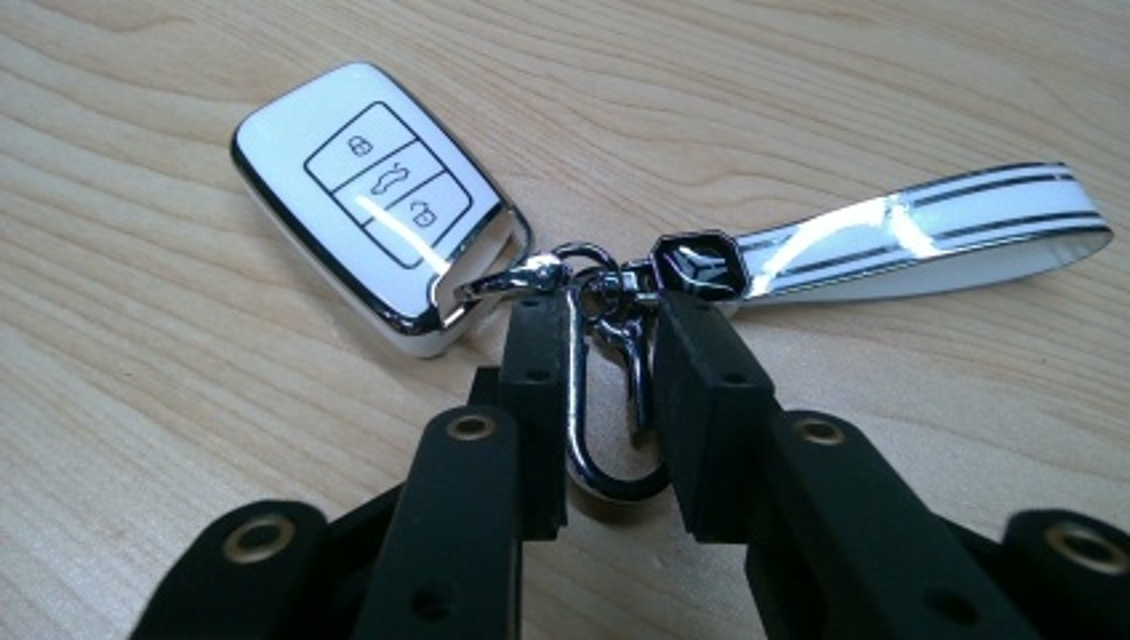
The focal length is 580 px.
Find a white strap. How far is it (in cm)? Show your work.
Pixel: (982, 228)
Opposite edges: (750, 274), (1095, 205)
Apparent size = √((1095 − 750)² + (274 − 205)²) = 352 px
Physical size ≈ 6.5 cm
Distance from the camera = focal length × physical size / apparent size = 580 × 6.5 / 352 = 10.7 cm
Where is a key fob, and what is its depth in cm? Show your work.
Pixel: (382, 198)
Opposite edges: (314, 263), (448, 137)
Apparent size = √((448 − 314)² + (263 − 137)²) = 184 px
Physical size ≈ 3.7 cm
Distance from the camera = focal length × physical size / apparent size = 580 × 3.7 / 184 = 11.7 cm
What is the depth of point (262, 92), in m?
0.144
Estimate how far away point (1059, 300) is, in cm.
12.4
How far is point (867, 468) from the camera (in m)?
0.062
